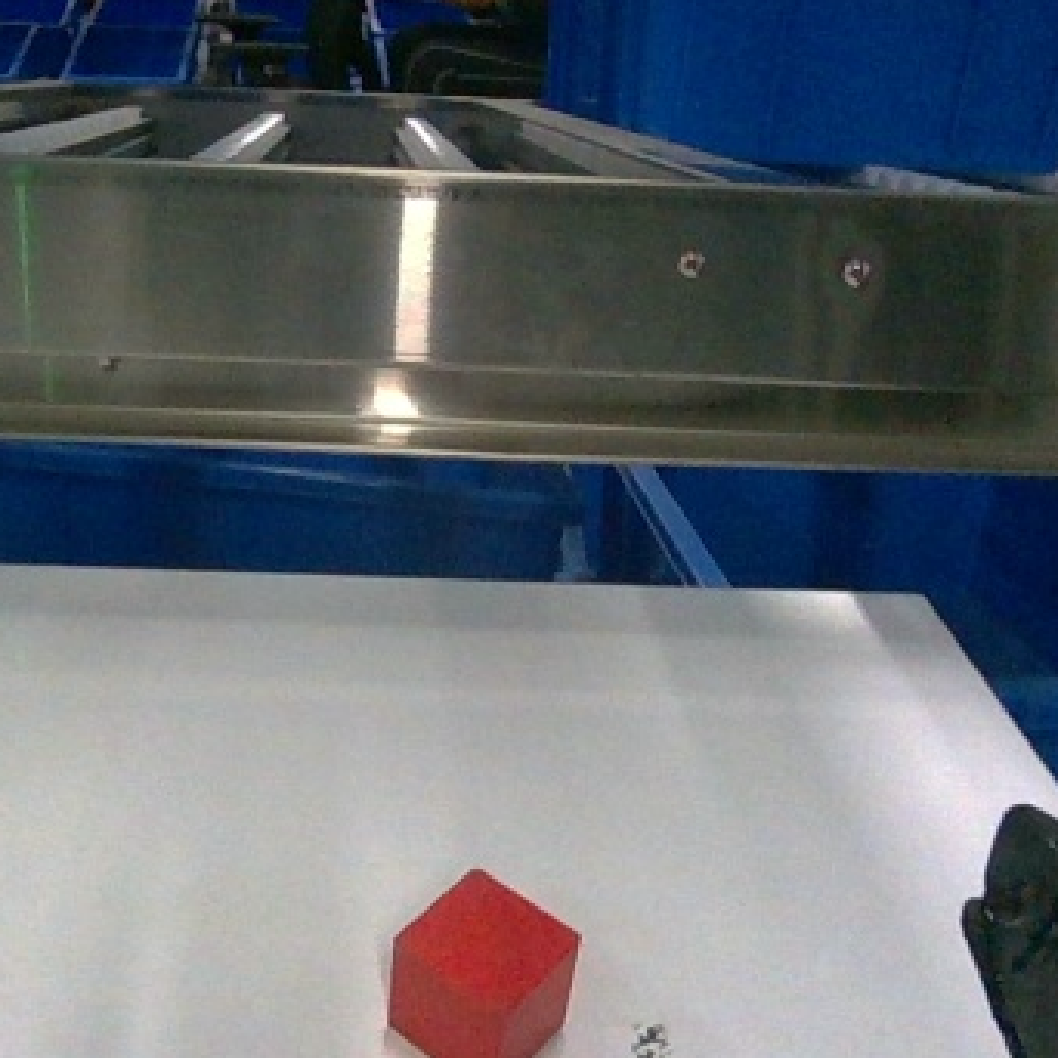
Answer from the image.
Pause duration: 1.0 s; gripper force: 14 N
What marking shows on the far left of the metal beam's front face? a thin green line
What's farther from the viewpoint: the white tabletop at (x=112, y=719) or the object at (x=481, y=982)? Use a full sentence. Looking at the white tabletop at (x=112, y=719) and the object at (x=481, y=982), the one further back is the white tabletop.
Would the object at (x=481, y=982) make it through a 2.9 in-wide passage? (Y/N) Y
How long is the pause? The pause lasts 1.0 s.
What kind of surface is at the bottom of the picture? a smooth white tabletop
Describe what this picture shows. A red cube sits on a plain white surface in front of a shiny metal frame, with blue objects behind and a black object at the right edge.
